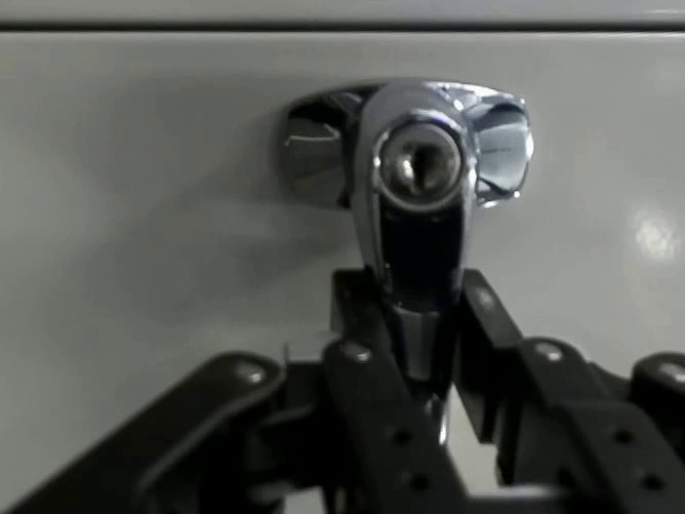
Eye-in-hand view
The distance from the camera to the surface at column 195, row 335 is 21.0 cm.
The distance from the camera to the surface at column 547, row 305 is 21.5 cm.
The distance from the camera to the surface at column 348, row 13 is 20.1 cm.
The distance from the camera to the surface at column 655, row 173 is 21.1 cm.
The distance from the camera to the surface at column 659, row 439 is 10.2 cm.
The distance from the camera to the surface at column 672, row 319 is 21.7 cm.
